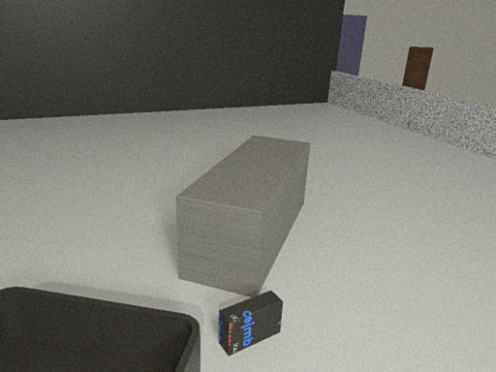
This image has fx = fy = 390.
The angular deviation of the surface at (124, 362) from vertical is 90°.
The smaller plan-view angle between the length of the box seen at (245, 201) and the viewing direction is 18°.
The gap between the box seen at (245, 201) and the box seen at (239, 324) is 3.3 cm.
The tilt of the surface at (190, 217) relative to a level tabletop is 90°.
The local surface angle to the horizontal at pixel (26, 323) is 90°.
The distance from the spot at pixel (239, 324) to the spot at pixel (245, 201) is 11.8 cm.
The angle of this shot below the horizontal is 23°.
